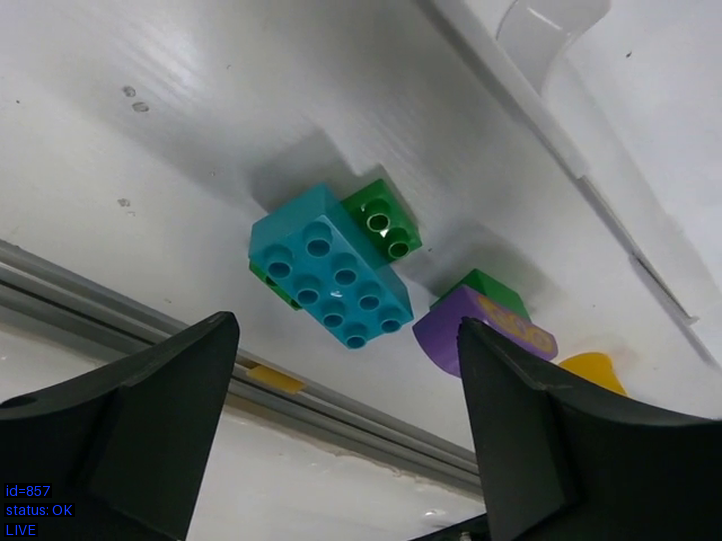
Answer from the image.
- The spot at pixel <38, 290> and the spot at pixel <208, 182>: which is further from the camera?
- the spot at pixel <38, 290>
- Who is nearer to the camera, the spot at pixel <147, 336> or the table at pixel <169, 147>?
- the table at pixel <169, 147>
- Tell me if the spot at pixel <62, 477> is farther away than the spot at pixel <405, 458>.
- no
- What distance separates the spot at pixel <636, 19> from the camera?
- about 13.1cm
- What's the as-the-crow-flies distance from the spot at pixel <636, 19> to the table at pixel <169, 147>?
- about 15.2cm
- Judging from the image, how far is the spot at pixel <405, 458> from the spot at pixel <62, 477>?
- about 29.1cm
